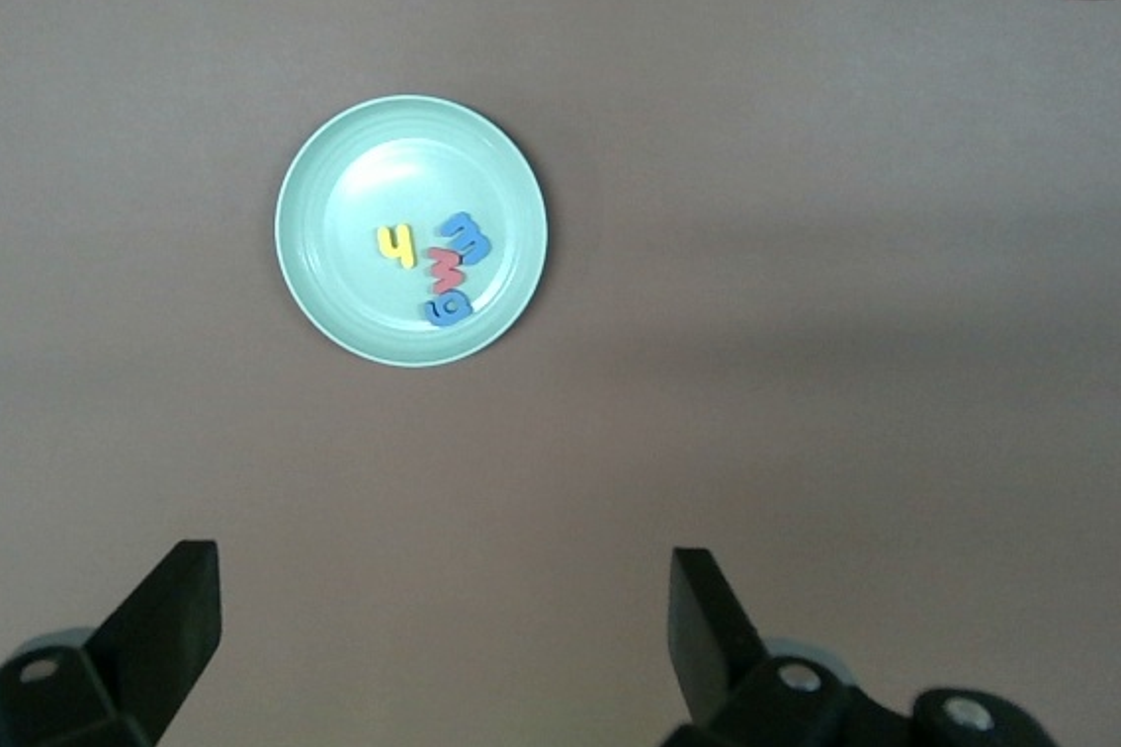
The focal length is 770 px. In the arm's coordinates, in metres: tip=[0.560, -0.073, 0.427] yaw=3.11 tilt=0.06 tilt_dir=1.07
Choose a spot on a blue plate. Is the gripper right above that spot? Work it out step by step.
Blue plate: at (412, 210)
Where the gripper would land: (497, 298)
Error right in the image ≈ -0.063 m
Error up in the image ≈ 0.067 m
Image right, in the arm's axes = (cos(yaw), sin(yaw)) = (cos(3.11), sin(3.11)) = (-1.000, 0.032)
Image up, in the arm's axes = (-sin(yaw), cos(yaw)) = (-0.032, -1.000)
Move = error right * image right + error up * image up = -0.063 * (-1.000, 0.032) + 0.067 * (-0.032, -1.000) = (0.061, -0.069) m
Target = tip + move = (0.560, -0.073) + (0.061, -0.069) = (0.621, -0.142) m
Distance to move = sqrt(0.061^2 + (-0.069)^2) = 0.092 m
Lined up (within 0.02 m)? 0.092 >= 0.02, so no
